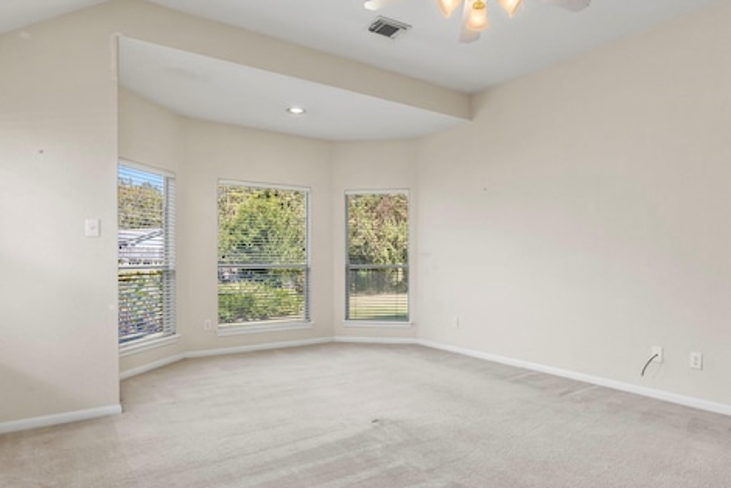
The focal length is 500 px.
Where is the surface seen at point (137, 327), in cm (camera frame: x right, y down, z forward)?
(-218, 81, 500)

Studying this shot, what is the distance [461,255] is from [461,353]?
111 cm

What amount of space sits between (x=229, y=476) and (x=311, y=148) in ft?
15.2

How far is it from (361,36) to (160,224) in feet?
9.19

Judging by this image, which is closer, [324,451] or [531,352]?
[324,451]

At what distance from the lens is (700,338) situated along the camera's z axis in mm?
3435

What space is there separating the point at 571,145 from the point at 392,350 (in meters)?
2.98

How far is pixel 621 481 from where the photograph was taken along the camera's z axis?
2.33 meters

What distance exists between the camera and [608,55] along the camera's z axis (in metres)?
4.15

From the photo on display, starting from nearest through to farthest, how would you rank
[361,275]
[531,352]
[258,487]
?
[258,487] → [531,352] → [361,275]

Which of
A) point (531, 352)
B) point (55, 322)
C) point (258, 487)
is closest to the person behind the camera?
point (258, 487)

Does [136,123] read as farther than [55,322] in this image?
Yes

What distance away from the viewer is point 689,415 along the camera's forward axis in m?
3.27

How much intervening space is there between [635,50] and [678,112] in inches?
26.5

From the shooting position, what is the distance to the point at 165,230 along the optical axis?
5409 mm

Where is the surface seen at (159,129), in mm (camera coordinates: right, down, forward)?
(-2033, -1125, 5240)

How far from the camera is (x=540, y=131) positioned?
15.6 feet

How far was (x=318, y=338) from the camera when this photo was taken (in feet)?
21.2

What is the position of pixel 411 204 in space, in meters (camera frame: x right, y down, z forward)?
(0.59, -0.49, 6.37)

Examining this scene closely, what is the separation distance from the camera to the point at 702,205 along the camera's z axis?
136 inches

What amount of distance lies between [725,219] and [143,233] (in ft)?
16.4

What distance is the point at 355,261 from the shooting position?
659 centimetres
